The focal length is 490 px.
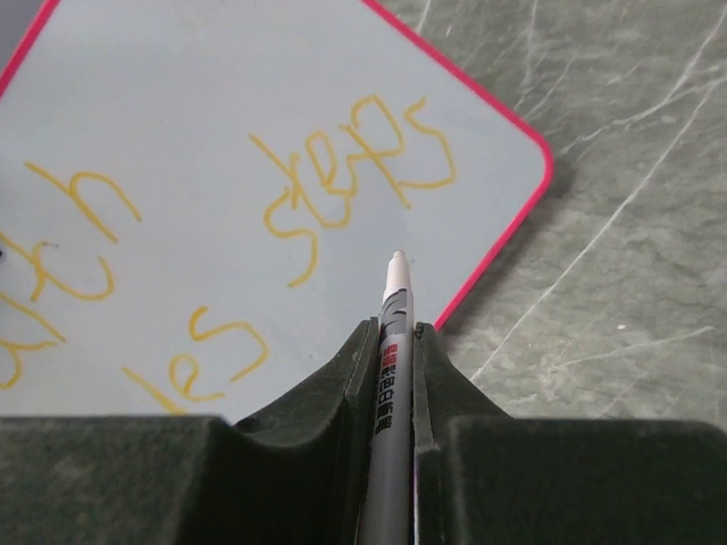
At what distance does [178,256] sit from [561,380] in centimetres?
25.2

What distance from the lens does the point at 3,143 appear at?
31.6cm

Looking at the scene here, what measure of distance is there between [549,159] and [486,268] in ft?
0.28

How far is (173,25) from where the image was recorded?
11.96 inches

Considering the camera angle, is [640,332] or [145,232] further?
[145,232]

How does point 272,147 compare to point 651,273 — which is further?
point 272,147

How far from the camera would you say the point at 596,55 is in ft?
1.09

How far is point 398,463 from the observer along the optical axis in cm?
9.3

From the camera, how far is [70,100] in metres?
0.31

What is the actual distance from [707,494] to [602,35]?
0.39 metres

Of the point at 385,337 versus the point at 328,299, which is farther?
the point at 328,299

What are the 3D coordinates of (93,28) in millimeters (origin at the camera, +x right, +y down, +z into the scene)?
(-157, -144, 306)

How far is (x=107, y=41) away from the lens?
30.7 centimetres

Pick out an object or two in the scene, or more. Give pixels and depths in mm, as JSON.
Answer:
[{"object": "marker", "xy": [397, 284], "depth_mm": 164}]

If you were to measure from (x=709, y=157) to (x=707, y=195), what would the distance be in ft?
0.08

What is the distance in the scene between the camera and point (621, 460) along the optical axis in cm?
3.1

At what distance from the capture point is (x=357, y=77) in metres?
0.31

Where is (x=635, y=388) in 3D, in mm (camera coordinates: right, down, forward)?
(155, 66, 265)
